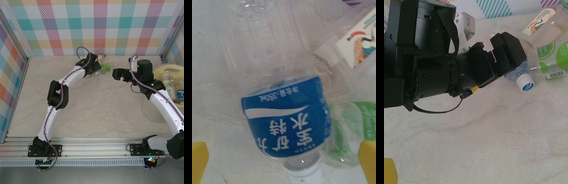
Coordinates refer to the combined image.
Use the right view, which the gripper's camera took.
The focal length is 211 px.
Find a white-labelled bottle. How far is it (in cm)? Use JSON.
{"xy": [546, 19], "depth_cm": 42.8}
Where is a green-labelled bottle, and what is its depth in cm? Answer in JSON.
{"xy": [563, 56], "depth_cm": 37.1}
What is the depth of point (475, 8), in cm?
60.6
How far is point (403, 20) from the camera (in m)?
0.217
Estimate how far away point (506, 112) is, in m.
0.435
